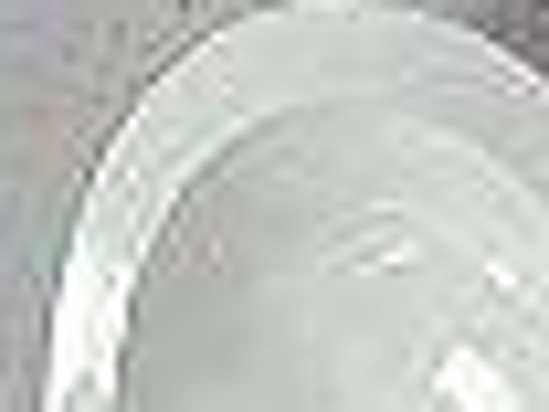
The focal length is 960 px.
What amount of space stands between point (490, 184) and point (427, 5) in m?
0.072

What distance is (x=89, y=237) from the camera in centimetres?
18.4

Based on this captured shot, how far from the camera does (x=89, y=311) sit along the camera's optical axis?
189mm

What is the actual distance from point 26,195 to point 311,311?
0.191m

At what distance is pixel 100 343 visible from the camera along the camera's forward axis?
18.9 cm

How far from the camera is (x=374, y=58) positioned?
0.128m

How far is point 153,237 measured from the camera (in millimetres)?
176

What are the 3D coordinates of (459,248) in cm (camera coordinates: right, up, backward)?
(3.6, -0.8, -18.3)

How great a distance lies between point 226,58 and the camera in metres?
0.151

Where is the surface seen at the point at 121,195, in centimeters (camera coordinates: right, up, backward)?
(-2.6, 0.2, -17.7)

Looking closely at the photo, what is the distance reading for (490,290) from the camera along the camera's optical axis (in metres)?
0.177

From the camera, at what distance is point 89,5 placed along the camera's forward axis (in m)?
0.335

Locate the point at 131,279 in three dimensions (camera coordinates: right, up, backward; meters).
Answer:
(-0.025, -0.014, -0.181)

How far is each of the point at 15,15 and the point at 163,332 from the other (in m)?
0.223

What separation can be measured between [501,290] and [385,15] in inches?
2.76

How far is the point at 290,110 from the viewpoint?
150mm
